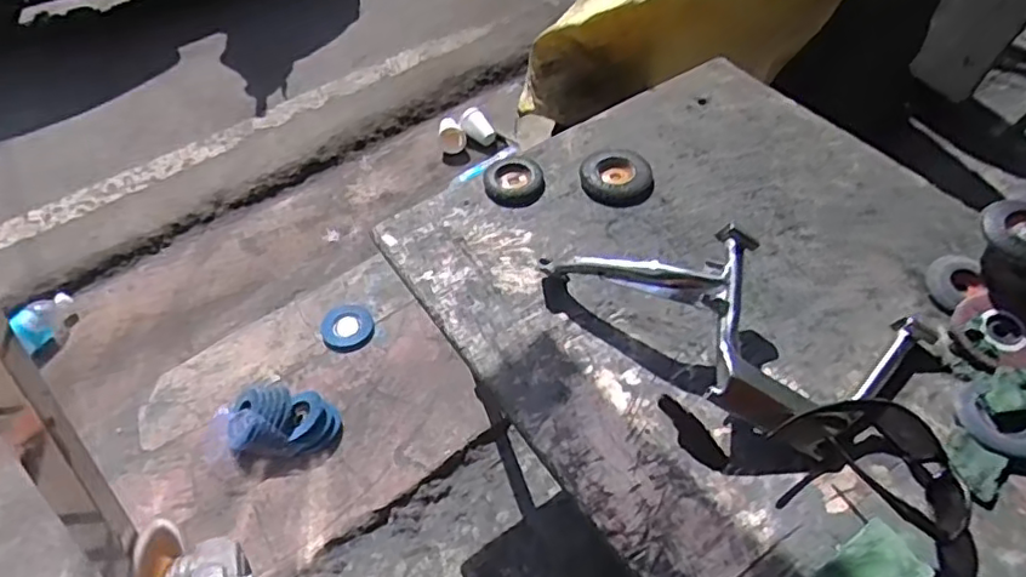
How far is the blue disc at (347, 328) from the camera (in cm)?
134.9
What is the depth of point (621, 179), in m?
0.97
